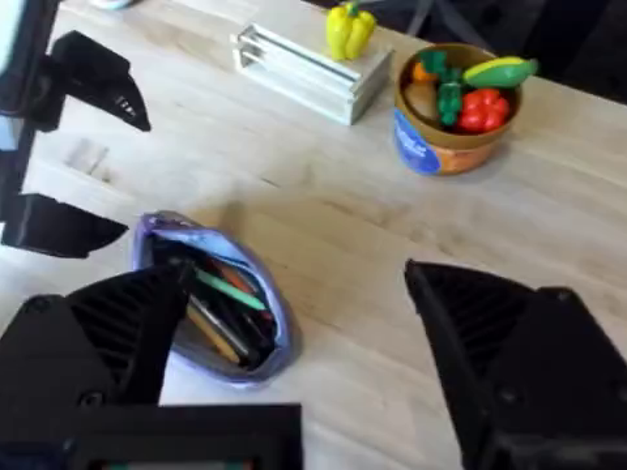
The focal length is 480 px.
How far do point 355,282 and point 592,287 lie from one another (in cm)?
25.6

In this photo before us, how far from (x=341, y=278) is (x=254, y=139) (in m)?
0.222

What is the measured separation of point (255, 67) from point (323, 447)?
0.491 metres

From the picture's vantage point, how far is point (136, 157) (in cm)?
60.6

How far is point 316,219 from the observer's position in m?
0.567

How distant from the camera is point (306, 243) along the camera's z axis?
1.820 feet

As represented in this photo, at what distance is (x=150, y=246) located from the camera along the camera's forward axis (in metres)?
0.476

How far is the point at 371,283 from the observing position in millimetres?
533

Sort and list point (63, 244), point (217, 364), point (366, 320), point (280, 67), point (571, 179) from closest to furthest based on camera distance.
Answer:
point (63, 244) → point (217, 364) → point (366, 320) → point (571, 179) → point (280, 67)

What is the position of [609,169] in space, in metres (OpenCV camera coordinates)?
(0.363, -0.082, 0.601)

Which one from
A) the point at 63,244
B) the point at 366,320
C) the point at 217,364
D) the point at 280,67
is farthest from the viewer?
the point at 280,67

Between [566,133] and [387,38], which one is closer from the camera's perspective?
[566,133]

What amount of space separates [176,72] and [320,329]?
41.9 centimetres

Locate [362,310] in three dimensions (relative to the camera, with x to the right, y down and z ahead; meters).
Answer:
(0.052, 0.081, 0.520)

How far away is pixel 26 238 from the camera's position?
0.339 m

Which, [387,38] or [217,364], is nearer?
[217,364]

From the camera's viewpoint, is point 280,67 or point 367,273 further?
point 280,67

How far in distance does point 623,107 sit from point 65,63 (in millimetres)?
667

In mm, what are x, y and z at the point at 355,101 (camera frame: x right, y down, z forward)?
(52, -167, 597)

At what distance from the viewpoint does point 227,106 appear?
64.2 cm

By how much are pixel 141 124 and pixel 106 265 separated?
0.189m

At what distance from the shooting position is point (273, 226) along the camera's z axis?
564 mm

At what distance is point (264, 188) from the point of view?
58.7cm
